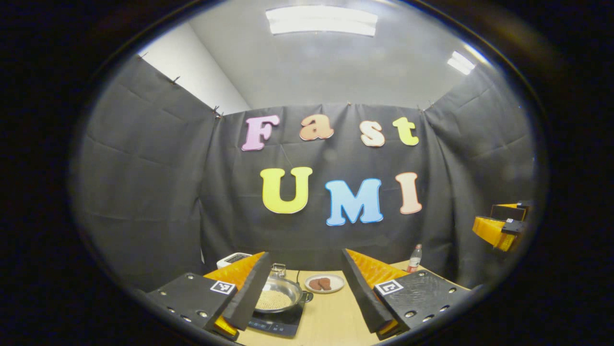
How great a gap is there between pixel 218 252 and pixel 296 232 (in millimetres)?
620

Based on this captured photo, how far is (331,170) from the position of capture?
99.3 centimetres

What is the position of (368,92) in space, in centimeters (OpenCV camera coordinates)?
(99.1, -151.2, 199.8)

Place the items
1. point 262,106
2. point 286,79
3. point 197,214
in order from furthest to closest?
point 262,106 → point 286,79 → point 197,214

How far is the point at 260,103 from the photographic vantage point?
7.873ft

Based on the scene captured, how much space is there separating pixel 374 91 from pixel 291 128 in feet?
6.02

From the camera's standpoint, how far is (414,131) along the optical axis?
3.333 ft

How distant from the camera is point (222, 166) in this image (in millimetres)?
1050

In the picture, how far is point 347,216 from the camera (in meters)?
0.92

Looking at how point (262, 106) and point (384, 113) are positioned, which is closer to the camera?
point (384, 113)

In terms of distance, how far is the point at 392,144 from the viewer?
3.288 feet

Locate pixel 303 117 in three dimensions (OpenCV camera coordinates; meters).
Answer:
(-0.022, -0.525, 1.130)

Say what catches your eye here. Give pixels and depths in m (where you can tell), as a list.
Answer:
- red label [414, 259]: 0.560 m
- small wire basket [278, 269]
- round stainless-steel pot [280, 294]
- flat black induction cooktop [276, 325]
- light wooden table [331, 317]
- white toaster [231, 259]

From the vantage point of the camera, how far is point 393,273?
8.0 cm

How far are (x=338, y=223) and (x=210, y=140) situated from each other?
4.233ft

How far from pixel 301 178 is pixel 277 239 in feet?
1.58

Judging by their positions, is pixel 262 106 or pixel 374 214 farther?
pixel 262 106

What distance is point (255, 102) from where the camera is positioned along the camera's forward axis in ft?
7.81
